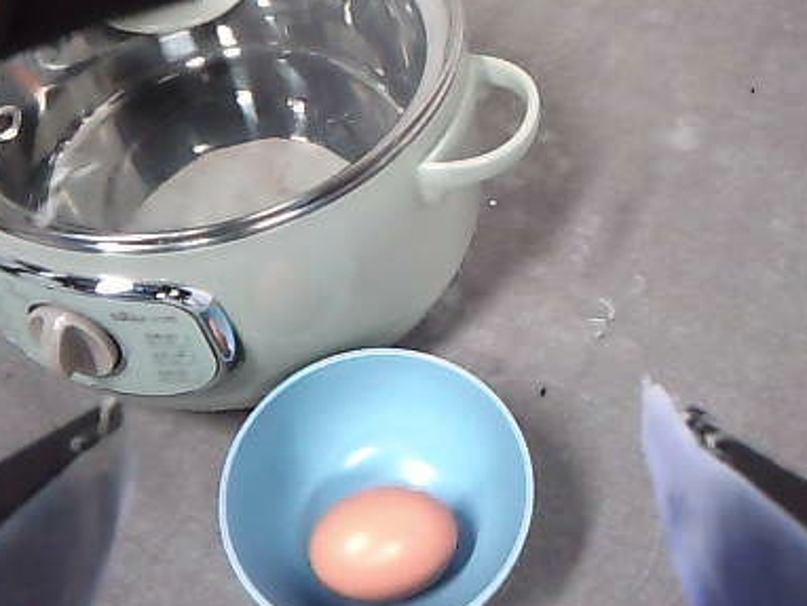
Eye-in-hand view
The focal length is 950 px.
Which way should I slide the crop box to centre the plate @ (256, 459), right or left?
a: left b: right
a
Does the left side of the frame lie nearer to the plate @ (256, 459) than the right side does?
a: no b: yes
b
